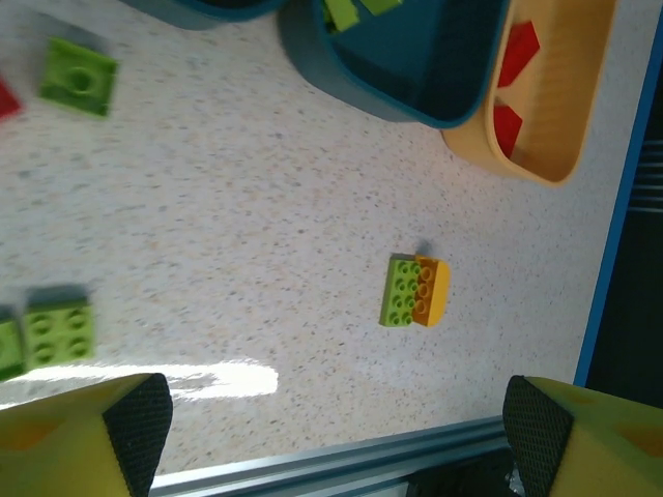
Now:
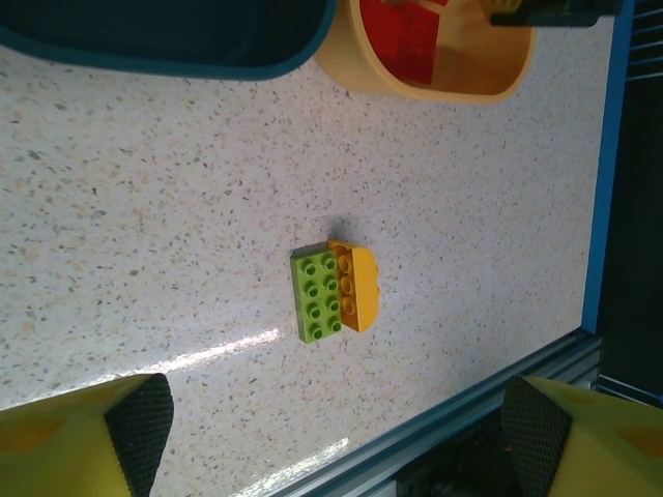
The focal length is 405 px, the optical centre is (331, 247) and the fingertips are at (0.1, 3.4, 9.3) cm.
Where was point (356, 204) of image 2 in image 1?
[438, 235]
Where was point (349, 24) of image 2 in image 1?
[485, 108]
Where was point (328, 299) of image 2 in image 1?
[407, 298]
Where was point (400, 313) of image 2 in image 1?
[445, 331]
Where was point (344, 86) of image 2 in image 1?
[452, 150]
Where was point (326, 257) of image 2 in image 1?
[415, 264]
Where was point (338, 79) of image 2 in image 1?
[450, 144]
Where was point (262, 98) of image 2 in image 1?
[403, 143]
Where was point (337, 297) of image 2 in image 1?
[413, 298]
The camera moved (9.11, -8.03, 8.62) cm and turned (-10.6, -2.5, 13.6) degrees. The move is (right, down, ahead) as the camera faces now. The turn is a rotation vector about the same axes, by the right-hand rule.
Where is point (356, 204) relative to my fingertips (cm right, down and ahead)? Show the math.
Same point in image 1: (438, 235)
Lens distortion: small
With the camera's turn undone = (438, 235) rotated by (10.6, 2.5, -13.6) degrees = (445, 130)
Disparity in x = 445 - 356 = 89 px
Pixels from centre = 445 - 331 = 114 px
Depth = (focal length * move right - pixels from centre * move ahead) / disparity = (405 * 9.11 - 114 * 8.62) / 89 = (3689.55 - 982.68) / 89 = 2706.87 / 89 = 30.4 cm
Right of the camera = (x - centre x) * depth / focal length = (356 - 331) * 30.4 / 405 = 1.9 cm
Down from the camera = (y - centre y) * depth / focal length = (204 - 247) * 30.4 / 405 = -3.2 cm
From the fingertips = (right, down, depth) - fingertips = (1.9, -3.2, 30.4) - (0.1, 3.4, 9.3) = (1.8, -6.6, 21.1) cm
Would the fingertips close on that exact spot? no
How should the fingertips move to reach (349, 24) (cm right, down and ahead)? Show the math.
Same point in image 1: (485, 108)
Lens distortion: small
With the camera's turn undone = (485, 108) rotated by (10.6, 2.5, -13.6) degrees = (470, -25)
Disparity in x = 470 - 349 = 121 px
Pixels from centre = 470 - 331 = 139 px
Depth = (focal length * move right - pixels from centre * move ahead) / disparity = (405 * 9.11 - 139 * 8.62) / 121 = (3689.55 - 1198.18) / 121 = 2491.37 / 121 = 20.6 cm
Right of the camera ≈ 0.9 cm
Down from the camera ≈ -11.5 cm
From the fingertips = (right, down, depth) - fingertips = (0.9, -11.5, 20.6) - (0.1, 3.4, 9.3) = (0.8, -14.9, 11.3) cm
Would the fingertips close on that exact spot? no
